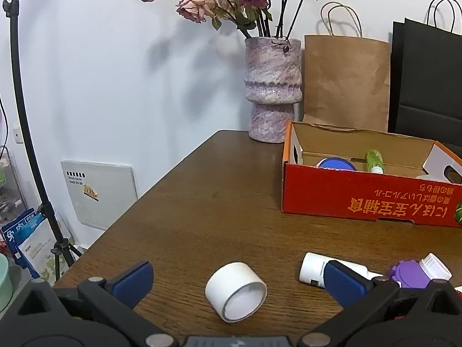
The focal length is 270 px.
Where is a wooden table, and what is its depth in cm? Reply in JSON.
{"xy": [205, 209], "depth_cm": 35.9}
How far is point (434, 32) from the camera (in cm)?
37.3
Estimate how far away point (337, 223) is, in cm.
32.4
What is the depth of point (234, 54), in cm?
62.5
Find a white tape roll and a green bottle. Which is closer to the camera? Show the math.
White tape roll: at (236, 292), depth ~ 18.4 cm
Green bottle: at (373, 160), depth ~ 44.7 cm
Comparison: 18.4 < 44.7
Closer: white tape roll
